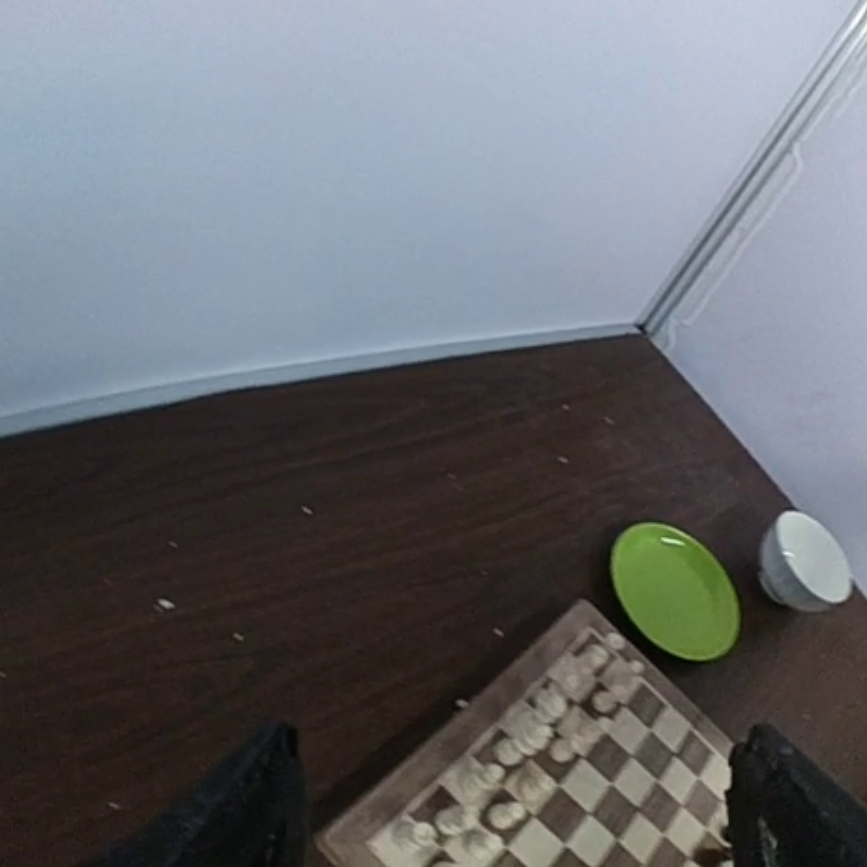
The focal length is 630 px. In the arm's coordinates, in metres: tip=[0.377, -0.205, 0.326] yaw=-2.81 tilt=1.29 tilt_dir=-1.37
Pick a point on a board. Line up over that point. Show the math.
Board: at (635, 796)
Spot straight below the gripper: below the picture
Error right in the picture ≈ 0.231 m
Error up in the picture ≈ 0.090 m
Picture right, in the arm's axes = (cos(yaw), sin(yaw)) = (cos(-2.81), sin(-2.81)) = (-0.946, -0.326)
Picture up, in the arm's axes = (-sin(yaw), cos(yaw)) = (0.326, -0.946)
Move = error right × picture right + error up × picture up = 0.231 × (-0.946, -0.326) + 0.090 × (0.326, -0.946) = (-0.189, -0.160) m
New position = tip + move = (0.377, -0.205) + (-0.189, -0.160) = (0.188, -0.365) m
Length of the move = √((-0.189)² + (-0.160)²) = 0.248 m
Lined up to begin with (within 0.02 m)? 0.248 ≥ 0.02, so no
